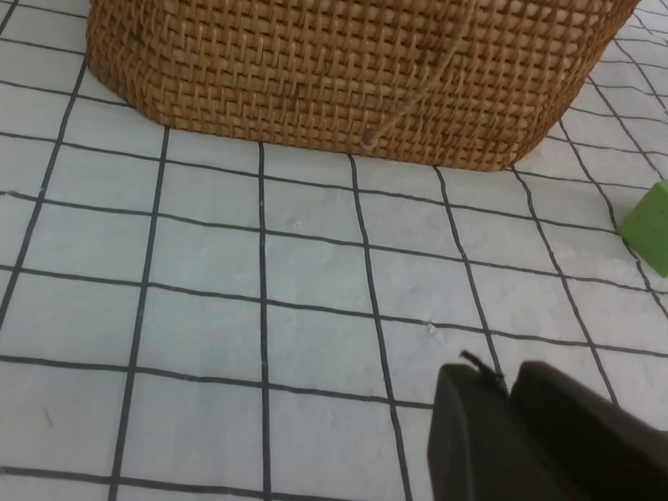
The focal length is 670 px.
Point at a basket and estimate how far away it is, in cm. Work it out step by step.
Pixel: (420, 66)
Opposite edges: (89, 69), (590, 69)
Size in the image = 590 - 89 = 501 px
Physical size ≈ 25.2 cm
Distance = focal length × physical size / size in the image = 670 × 25.2 / 501 = 33.7 cm
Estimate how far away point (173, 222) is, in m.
0.287
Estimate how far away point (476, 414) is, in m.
0.094
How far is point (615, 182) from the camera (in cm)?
37.9
